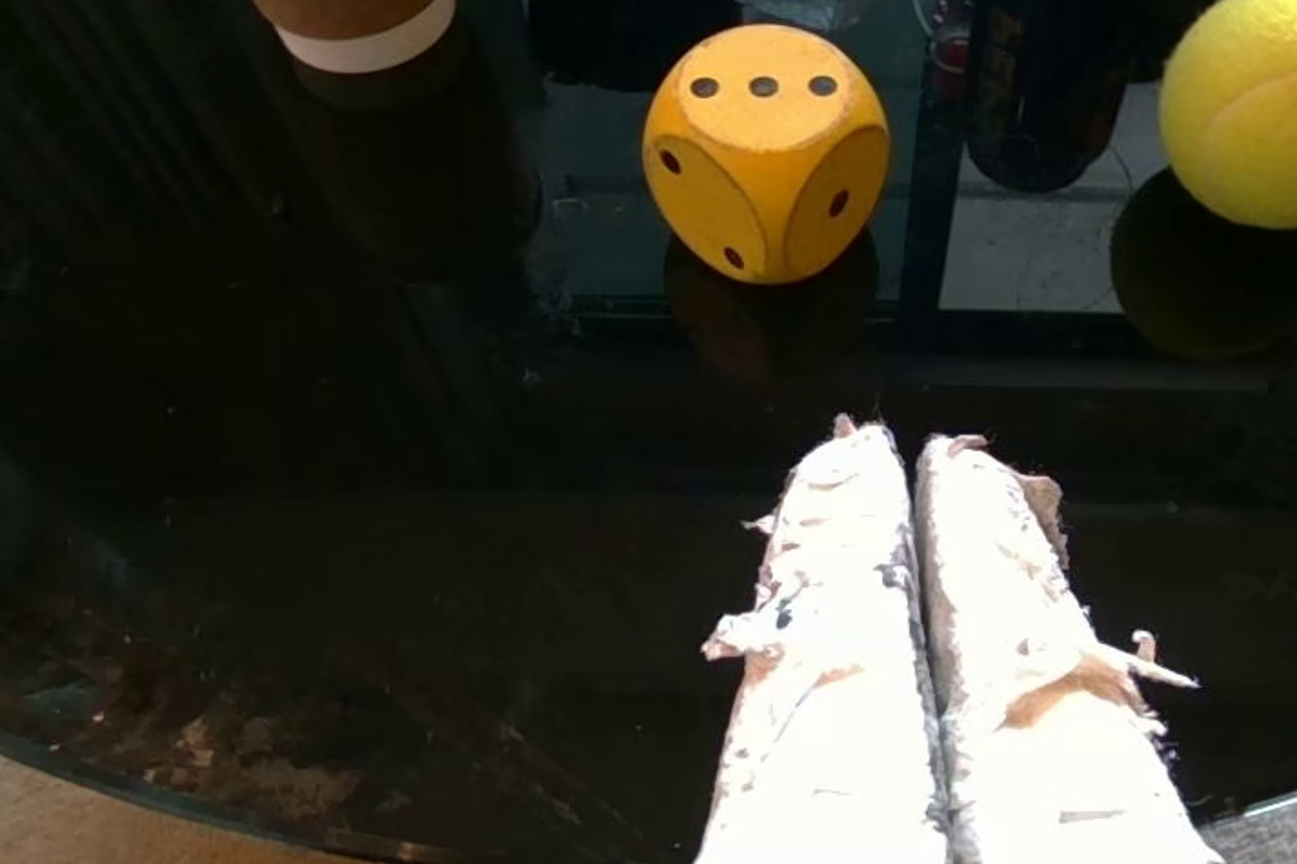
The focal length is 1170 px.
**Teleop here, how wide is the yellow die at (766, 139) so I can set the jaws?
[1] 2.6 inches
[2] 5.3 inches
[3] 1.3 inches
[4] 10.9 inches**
1

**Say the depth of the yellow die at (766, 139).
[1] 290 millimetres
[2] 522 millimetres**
1

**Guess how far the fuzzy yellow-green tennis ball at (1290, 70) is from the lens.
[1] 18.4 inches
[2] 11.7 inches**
2

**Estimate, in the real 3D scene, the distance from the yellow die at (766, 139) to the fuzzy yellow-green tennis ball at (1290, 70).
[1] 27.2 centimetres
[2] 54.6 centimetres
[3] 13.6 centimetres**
3

